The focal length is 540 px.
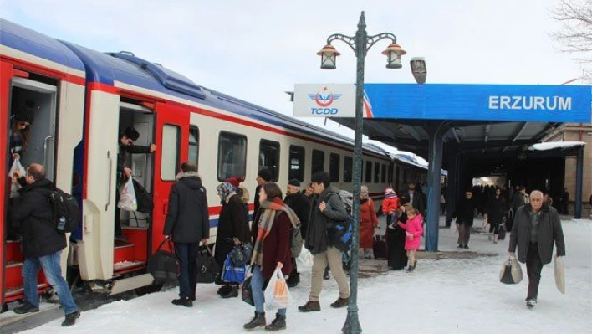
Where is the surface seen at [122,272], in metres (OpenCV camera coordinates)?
(-2.11, 1.28, 6.58)

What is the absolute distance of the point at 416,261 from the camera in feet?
33.7

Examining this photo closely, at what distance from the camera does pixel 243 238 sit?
22.2 ft

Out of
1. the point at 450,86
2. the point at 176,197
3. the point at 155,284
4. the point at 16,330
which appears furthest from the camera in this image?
the point at 450,86

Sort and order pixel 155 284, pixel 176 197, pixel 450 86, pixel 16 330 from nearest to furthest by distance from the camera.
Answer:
1. pixel 16 330
2. pixel 176 197
3. pixel 155 284
4. pixel 450 86

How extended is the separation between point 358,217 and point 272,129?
533 cm

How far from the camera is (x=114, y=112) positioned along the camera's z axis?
20.3 feet

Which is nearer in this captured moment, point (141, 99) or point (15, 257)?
point (15, 257)

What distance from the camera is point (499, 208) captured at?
14.0 meters

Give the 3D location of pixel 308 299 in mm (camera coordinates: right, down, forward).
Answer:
(162, 1769, 7230)

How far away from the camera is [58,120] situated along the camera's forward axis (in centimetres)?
559

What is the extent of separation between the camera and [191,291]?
6531 millimetres

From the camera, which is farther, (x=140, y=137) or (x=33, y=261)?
(x=140, y=137)

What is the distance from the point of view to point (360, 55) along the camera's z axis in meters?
5.91

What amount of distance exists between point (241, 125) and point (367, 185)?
10.5m

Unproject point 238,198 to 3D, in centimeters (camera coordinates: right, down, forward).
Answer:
(-72, 40, 680)

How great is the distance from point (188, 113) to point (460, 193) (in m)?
15.7

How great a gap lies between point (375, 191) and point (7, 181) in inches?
664

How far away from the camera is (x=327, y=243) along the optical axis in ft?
21.0

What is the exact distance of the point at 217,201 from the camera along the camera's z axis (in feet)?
28.6

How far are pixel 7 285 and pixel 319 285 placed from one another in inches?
131

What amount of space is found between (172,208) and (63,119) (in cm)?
154

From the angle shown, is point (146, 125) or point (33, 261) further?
point (146, 125)
